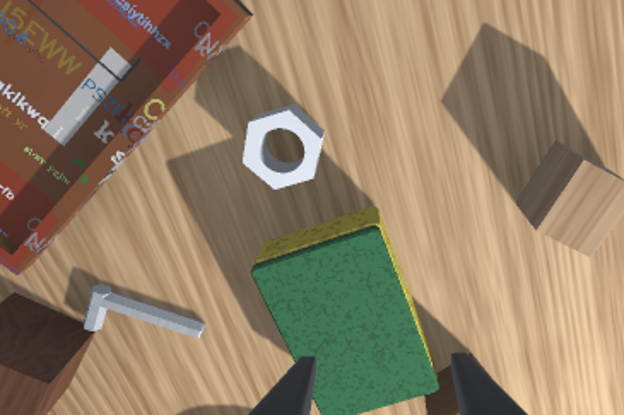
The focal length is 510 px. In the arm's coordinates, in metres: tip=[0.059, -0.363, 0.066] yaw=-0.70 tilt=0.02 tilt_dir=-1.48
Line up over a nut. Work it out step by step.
Nut: pixel (267, 161)
Going straight down, the gripper lands at: (378, 248)
Gap right in the image ~ -0.049 m
Gap up in the image ~ 0.037 m
Image right, in the arm's axes = (cos(yaw), sin(yaw)) = (cos(-0.70), sin(-0.70)) = (0.765, -0.644)
Image up, in the arm's axes = (-sin(yaw), cos(yaw)) = (0.644, 0.765)
Move = gap right * image right + gap up * image up = -0.049 * (0.765, -0.644) + 0.037 * (0.644, 0.765) = (-0.014, 0.060) m
Goal = tip + move = (0.059, -0.363) + (-0.014, 0.060) = (0.045, -0.303) m
Length of the move = sqrt((-0.014)**2 + 0.060**2) = 0.062 m
Lined up to begin with (within 0.02 m)? 0.062 >= 0.02, so no
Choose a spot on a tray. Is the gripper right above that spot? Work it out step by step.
Tray: pixel (12, 55)
Going straight down, the gripper lands at: (378, 248)
Gap right in the image ~ -0.156 m
Gap up in the image ~ 0.084 m
Image right, in the arm's axes = (cos(yaw), sin(yaw)) = (cos(-0.70), sin(-0.70)) = (0.765, -0.644)
Image up, in the arm's axes = (-sin(yaw), cos(yaw)) = (0.644, 0.765)
Move = gap right * image right + gap up * image up = -0.156 * (0.765, -0.644) + 0.084 * (0.644, 0.765) = (-0.065, 0.165) m
Goal = tip + move = (0.059, -0.363) + (-0.065, 0.165) = (-0.006, -0.198) m
Length of the move = sqrt((-0.065)**2 + 0.165**2) = 0.177 m
Lined up (within 0.02 m)? 0.177 >= 0.02, so no
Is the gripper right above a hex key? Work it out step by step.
Hex key: pixel (135, 309)
Going straight down, the gripper lands at: (378, 248)
Gap right in the image ~ -0.126 m
Gap up in the image ~ -0.042 m
Image right, in the arm's axes = (cos(yaw), sin(yaw)) = (cos(-0.70), sin(-0.70)) = (0.765, -0.644)
Image up, in the arm's axes = (-sin(yaw), cos(yaw)) = (0.644, 0.765)
Move = gap right * image right + gap up * image up = -0.126 * (0.765, -0.644) + (-0.042) * (0.644, 0.765) = (-0.123, 0.049) m
Goal = tip + move = (0.059, -0.363) + (-0.123, 0.049) = (-0.064, -0.314) m
Length of the move = sqrt((-0.123)**2 + 0.049**2) = 0.132 m
Lined up (within 0.02 m)? 0.132 >= 0.02, so no
